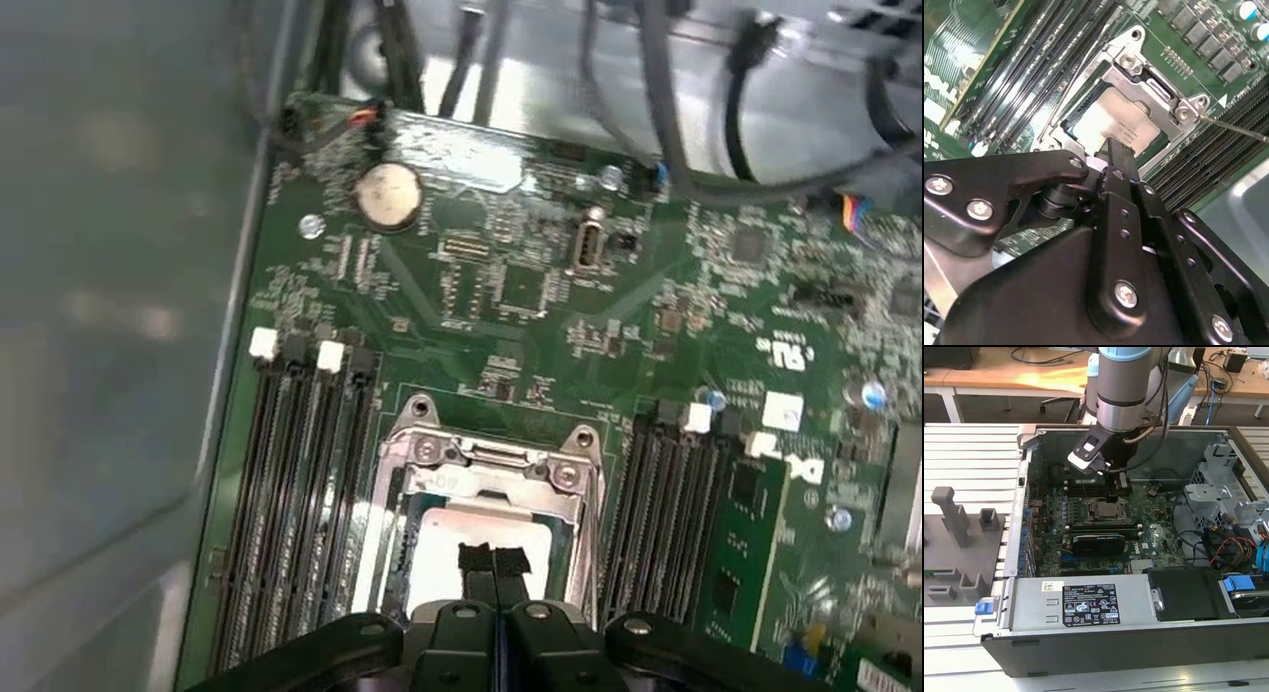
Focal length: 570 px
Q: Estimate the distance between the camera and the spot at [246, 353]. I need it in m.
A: 0.189
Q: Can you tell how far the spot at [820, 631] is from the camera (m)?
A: 0.189
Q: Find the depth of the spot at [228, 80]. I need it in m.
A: 0.151
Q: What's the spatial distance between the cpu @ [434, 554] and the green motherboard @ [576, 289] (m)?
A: 0.099
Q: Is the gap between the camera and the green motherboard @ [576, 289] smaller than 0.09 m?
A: No.
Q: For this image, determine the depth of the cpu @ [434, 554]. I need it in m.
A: 0.183
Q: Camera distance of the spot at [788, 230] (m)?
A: 0.196
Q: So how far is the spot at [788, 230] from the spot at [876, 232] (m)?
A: 0.032
